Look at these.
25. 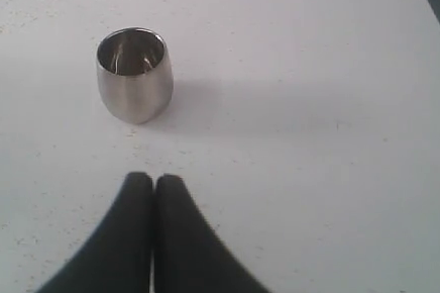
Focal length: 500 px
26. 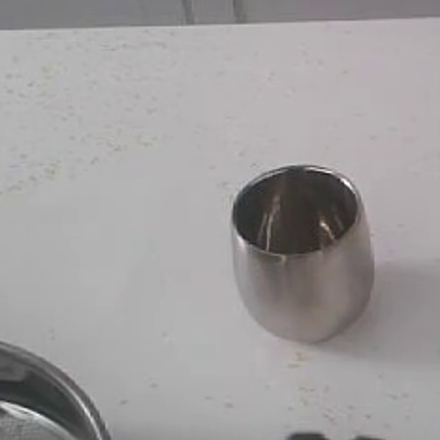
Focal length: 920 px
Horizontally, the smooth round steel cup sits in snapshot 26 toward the right.
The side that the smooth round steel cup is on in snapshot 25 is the left.
